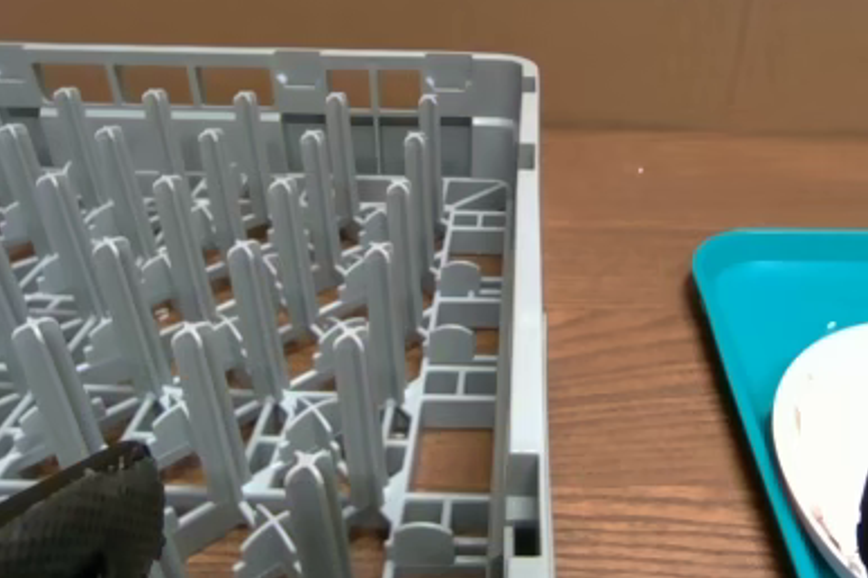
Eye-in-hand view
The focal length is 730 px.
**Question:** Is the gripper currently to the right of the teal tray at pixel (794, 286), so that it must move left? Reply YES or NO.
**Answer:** NO

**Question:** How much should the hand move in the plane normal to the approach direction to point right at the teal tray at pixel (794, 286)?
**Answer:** Right: 16.2 centimeters; down: 14.6 centimeters

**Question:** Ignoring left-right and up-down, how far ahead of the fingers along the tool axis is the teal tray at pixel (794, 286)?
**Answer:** Approx. 29.4 centimeters

